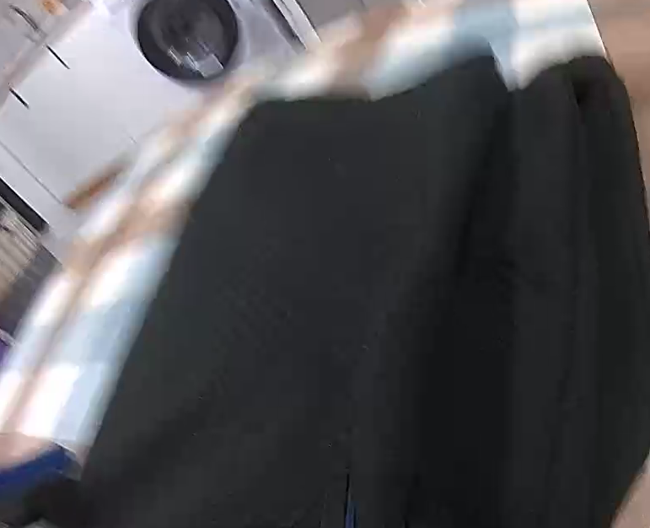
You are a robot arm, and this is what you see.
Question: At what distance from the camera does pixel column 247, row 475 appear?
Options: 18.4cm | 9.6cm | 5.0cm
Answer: 18.4cm

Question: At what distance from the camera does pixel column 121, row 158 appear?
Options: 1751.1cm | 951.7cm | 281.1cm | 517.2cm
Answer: 281.1cm

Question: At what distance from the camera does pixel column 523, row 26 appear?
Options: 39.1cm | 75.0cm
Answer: 39.1cm

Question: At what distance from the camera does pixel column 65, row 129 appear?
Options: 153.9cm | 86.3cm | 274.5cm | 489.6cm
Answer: 274.5cm

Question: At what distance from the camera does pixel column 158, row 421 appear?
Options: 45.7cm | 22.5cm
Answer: 22.5cm

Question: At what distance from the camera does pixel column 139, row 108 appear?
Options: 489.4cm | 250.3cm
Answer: 250.3cm

